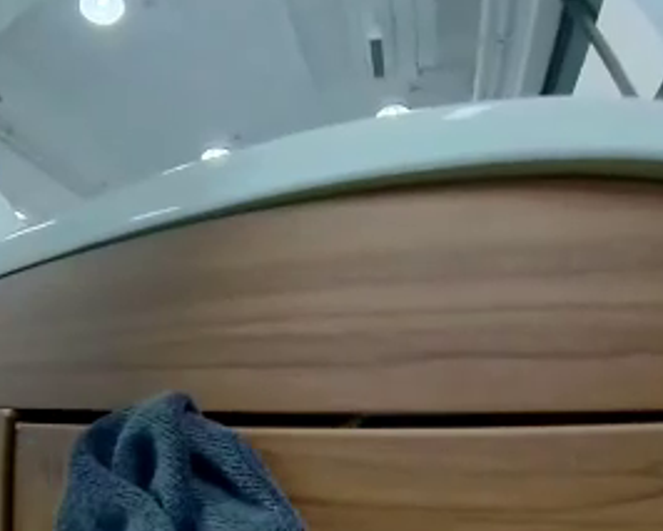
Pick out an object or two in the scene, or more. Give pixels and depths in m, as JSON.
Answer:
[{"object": "bunched dark blue knitted cloth", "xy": [168, 497], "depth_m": 0.078}, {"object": "brown wooden cabinet door", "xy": [509, 507], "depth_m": 0.087}]

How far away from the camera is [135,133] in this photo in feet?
18.707

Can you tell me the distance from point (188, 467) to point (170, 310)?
0.058 metres

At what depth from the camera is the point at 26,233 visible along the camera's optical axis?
15.6cm

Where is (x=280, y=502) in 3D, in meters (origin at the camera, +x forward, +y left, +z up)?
(0.086, 0.011, -0.062)

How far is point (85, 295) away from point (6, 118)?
704.1 centimetres

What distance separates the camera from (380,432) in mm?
99

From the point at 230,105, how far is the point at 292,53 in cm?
121.2

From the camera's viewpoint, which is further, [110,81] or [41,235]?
[110,81]

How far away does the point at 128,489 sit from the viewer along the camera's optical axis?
77 millimetres

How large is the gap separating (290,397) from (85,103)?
652.5 cm

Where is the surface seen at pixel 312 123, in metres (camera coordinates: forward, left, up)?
(6.292, 0.226, 2.252)

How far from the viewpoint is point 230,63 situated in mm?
5125

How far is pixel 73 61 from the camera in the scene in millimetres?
4442

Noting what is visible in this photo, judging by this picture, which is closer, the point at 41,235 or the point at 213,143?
the point at 41,235

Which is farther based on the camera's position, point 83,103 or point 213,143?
point 213,143

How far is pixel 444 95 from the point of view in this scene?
6006 mm

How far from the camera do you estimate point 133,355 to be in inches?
4.71
